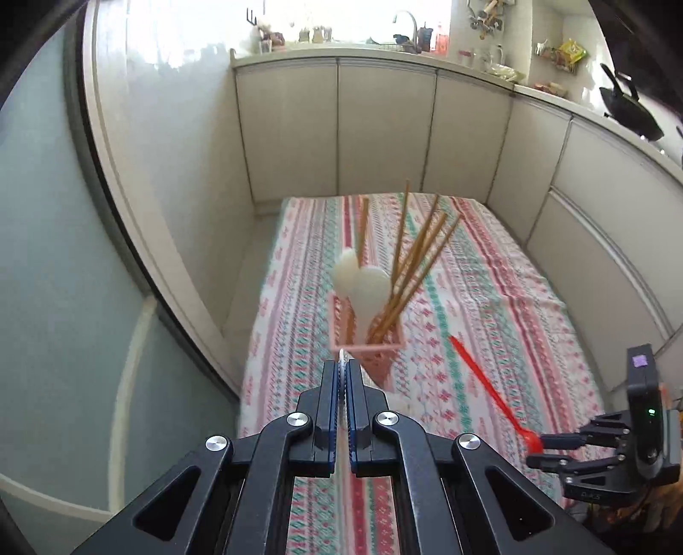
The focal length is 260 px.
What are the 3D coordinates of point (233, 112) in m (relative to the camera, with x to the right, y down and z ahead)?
(-0.424, -0.725, 0.768)

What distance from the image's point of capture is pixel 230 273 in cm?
86.3

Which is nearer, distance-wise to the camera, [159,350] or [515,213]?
[159,350]

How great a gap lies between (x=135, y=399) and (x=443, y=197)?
0.830m

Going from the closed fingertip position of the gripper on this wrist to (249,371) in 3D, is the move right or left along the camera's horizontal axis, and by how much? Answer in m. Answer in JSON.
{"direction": "left", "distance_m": 0.130}

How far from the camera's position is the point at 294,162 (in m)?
1.029

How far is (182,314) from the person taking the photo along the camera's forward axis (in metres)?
0.323

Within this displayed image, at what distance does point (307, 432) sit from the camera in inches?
2.81

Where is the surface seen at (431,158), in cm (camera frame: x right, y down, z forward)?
(41.0, -64.9, 103.9)

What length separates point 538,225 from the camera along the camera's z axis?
2.795ft

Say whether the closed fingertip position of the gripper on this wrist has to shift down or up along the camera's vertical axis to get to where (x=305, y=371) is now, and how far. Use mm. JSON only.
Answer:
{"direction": "down", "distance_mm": 64}

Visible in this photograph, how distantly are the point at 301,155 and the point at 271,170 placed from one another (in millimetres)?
151

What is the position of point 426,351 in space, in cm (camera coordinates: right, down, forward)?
(12.4, 7.8, 37.3)

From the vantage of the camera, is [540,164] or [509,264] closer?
[509,264]

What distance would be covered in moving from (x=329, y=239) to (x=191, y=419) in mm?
440

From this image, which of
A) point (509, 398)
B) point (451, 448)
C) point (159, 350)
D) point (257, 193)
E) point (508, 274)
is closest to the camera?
point (451, 448)

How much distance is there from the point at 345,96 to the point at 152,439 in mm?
1164

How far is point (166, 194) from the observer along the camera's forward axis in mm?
437

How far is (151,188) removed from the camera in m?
0.239

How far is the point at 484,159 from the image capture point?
3.368 ft

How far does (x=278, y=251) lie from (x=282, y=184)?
74.1cm

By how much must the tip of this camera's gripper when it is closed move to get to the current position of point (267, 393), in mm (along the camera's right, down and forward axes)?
(-99, 90, 193)

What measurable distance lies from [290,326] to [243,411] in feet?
0.487

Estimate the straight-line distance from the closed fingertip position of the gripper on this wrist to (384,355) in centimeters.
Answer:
15.6

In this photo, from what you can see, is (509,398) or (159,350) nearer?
(159,350)

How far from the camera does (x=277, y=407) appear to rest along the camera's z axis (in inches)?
12.26

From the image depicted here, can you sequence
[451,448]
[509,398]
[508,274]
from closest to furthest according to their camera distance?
[451,448] → [509,398] → [508,274]
